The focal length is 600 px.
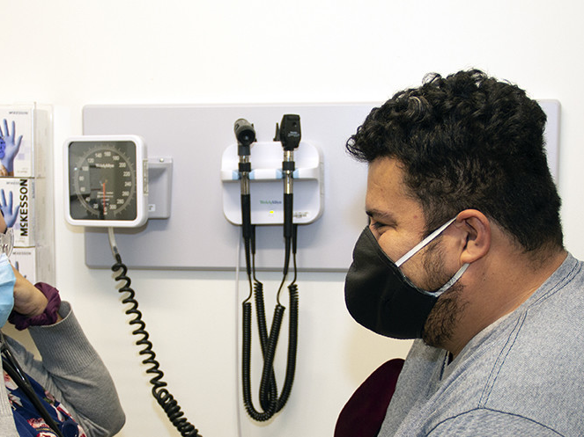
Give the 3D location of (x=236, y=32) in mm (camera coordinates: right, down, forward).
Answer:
(-133, -440, 1419)

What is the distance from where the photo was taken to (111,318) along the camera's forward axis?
1.50 metres

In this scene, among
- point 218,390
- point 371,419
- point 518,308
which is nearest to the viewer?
point 518,308

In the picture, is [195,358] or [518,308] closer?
[518,308]

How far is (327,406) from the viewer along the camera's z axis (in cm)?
151

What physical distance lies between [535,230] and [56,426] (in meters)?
0.92

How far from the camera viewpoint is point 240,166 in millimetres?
1343

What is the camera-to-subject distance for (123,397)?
1517 millimetres

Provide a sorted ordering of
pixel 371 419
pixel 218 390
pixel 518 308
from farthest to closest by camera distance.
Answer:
pixel 218 390
pixel 371 419
pixel 518 308

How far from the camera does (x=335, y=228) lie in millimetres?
1432

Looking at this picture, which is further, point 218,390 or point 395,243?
point 218,390

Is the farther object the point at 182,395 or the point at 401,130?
the point at 182,395

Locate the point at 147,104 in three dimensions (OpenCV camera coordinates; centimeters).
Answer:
(-35, -28, 143)

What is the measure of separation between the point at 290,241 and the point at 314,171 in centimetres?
17

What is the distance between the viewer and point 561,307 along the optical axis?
0.87 m

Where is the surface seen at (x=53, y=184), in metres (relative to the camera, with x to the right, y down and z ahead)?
(-0.60, -0.09, 1.46)

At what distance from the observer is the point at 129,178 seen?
1.33m

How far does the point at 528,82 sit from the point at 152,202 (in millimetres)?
906

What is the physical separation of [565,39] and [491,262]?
29.2 inches

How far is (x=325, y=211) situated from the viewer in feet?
4.69

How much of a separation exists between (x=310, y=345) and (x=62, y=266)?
65cm

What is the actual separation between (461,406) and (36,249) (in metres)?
1.05

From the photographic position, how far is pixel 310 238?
144 centimetres
